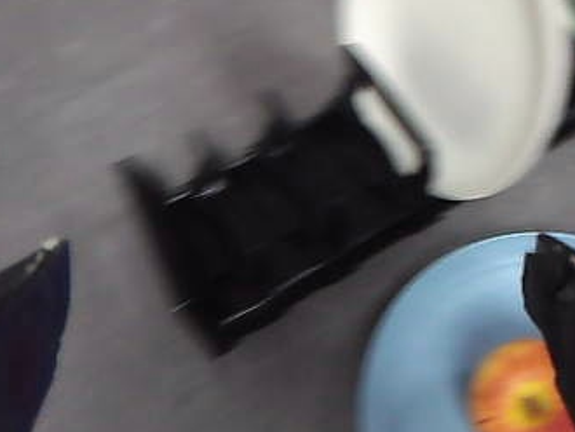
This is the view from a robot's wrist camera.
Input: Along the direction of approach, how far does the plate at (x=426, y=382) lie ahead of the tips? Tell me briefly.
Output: About 26 centimeters along the axis.
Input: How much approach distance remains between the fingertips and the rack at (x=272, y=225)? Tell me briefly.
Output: Around 36 centimeters forward.
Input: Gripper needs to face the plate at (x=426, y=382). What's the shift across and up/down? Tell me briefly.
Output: Shift 7 centimeters right and 24 centimeters down.
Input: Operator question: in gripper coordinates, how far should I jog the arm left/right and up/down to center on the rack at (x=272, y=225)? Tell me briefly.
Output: Shift 2 centimeters left and 19 centimeters down.
